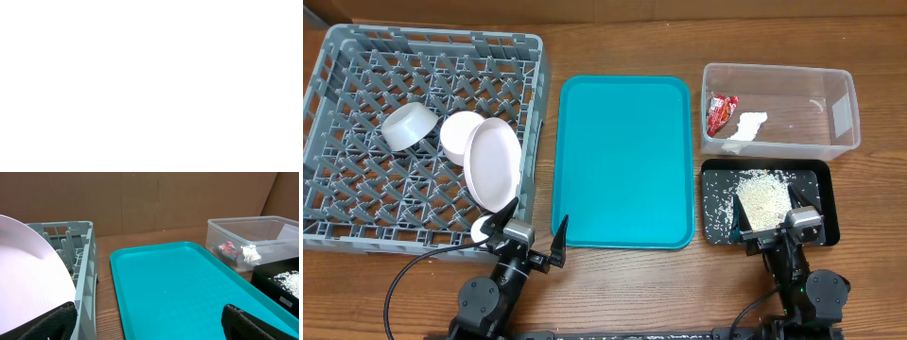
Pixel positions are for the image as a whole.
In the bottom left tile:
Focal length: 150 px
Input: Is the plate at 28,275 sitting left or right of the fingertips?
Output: left
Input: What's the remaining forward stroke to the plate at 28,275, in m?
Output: 0.090 m
